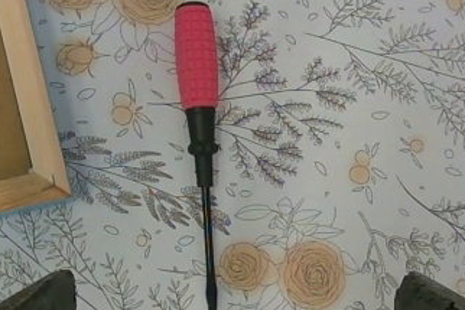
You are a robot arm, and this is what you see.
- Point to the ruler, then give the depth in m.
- I can't answer that: there isn't a ruler in the photo.
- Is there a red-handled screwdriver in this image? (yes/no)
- Yes
